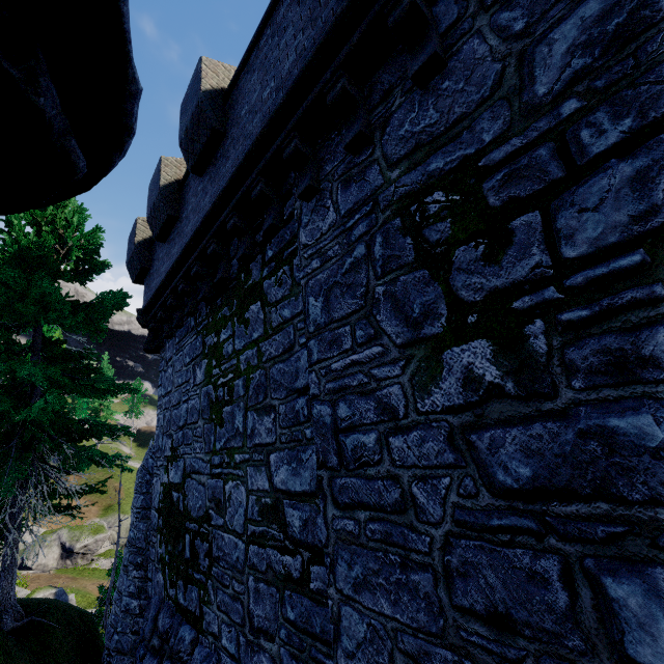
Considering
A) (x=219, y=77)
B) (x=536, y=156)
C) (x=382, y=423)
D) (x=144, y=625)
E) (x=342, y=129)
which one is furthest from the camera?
(x=144, y=625)

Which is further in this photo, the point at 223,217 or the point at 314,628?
the point at 223,217

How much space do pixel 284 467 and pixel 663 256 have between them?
429 cm

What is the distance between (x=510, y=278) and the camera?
8.25 ft

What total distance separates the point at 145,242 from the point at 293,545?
1043 centimetres

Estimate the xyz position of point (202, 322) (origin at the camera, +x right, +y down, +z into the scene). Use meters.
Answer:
(-3.02, -0.23, 7.76)

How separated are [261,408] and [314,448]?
1.44 metres

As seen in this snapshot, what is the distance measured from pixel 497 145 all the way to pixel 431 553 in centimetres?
340

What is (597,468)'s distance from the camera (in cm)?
200

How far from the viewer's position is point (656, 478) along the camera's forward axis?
1.80 metres

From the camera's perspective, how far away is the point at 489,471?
247 cm

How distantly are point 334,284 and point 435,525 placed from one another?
107 inches

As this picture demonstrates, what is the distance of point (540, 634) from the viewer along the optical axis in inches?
83.4

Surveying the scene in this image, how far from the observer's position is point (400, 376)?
3.20 meters

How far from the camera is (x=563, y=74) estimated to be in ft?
7.87

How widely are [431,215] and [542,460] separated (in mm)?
2220

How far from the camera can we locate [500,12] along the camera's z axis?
2.84 metres

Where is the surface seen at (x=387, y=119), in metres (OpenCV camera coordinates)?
(0.63, -2.40, 3.76)

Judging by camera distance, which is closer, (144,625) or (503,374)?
(503,374)

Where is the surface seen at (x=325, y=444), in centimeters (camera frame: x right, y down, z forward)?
(-8, 133, 393)

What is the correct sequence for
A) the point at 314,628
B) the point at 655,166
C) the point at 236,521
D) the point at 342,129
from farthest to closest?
the point at 236,521 → the point at 342,129 → the point at 314,628 → the point at 655,166

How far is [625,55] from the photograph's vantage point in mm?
2133

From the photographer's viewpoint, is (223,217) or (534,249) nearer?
(534,249)
